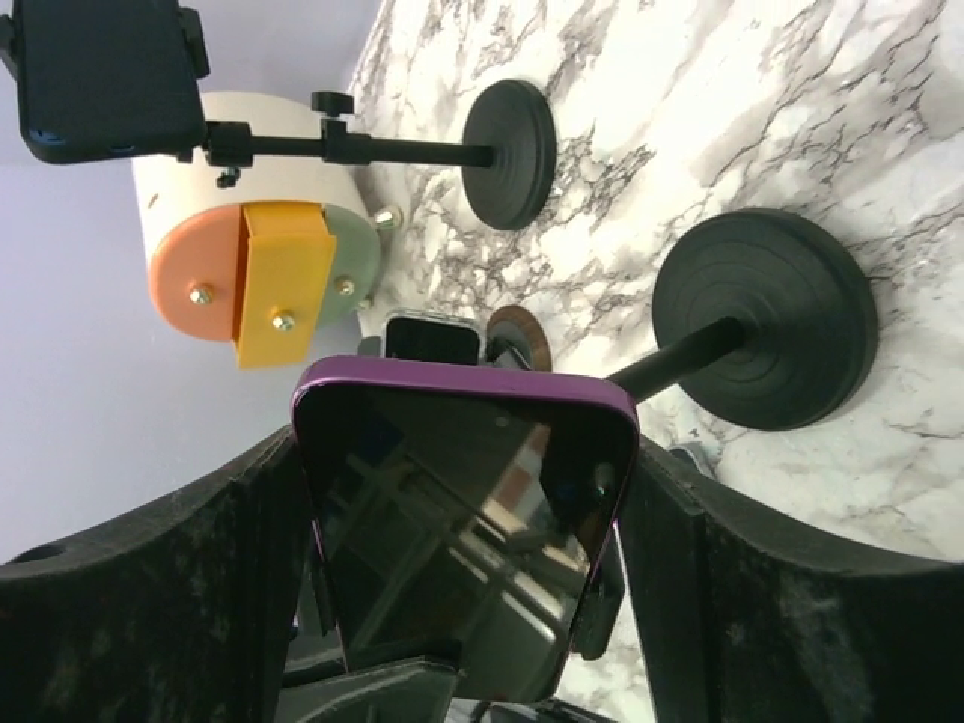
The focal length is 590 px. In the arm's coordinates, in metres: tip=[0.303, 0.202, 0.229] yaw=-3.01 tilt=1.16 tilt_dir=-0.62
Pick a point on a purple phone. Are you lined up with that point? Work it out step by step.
Purple phone: at (467, 482)
Where the gripper would land if lowered straight down: (895, 356)
Gap right in the picture ≈ 0.018 m, ignoring height (the point only appears left of the landing spot because of the viewpoint)
Gap up in the picture ≈ -0.002 m
Picture right, in the arm's axes = (cos(yaw), sin(yaw)) = (cos(-3.01), sin(-3.01)) = (-0.991, -0.131)
Picture up, in the arm's axes = (-sin(yaw), cos(yaw)) = (0.131, -0.991)
Move = gap right * picture right + gap up * picture up = 0.018 * (-0.991, -0.131) + (-0.002) * (0.131, -0.991) = (-0.018, 0.000) m
Target = tip + move = (0.303, 0.202) + (-0.018, 0.000) = (0.285, 0.202) m
Length of the move = sqrt((-0.018)^2 + 0.000^2) = 0.018 m
Lined up (within 0.02 m)? 0.018 < 0.02, so yes
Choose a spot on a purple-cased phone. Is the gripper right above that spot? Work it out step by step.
Purple-cased phone: at (509, 387)
Where the gripper would land if lowered straight down: (895, 356)
Gap right in the picture ≈ 0.031 m, ignoring height (the point only appears left of the landing spot because of the viewpoint)
Gap up in the picture ≈ 0.021 m, ignoring height (the point only appears below the landing spot because of the viewpoint)
Picture right, in the arm's axes = (cos(yaw), sin(yaw)) = (cos(-3.01), sin(-3.01)) = (-0.991, -0.131)
Picture up, in the arm's axes = (-sin(yaw), cos(yaw)) = (0.131, -0.991)
Move = gap right * picture right + gap up * picture up = 0.031 * (-0.991, -0.131) + 0.021 * (0.131, -0.991) = (-0.028, -0.025) m
Target = tip + move = (0.303, 0.202) + (-0.028, -0.025) = (0.275, 0.177) m
Length of the move = sqrt((-0.028)^2 + (-0.025)^2) = 0.038 m
Lined up (within 0.02 m)? 0.038 >= 0.02, so no
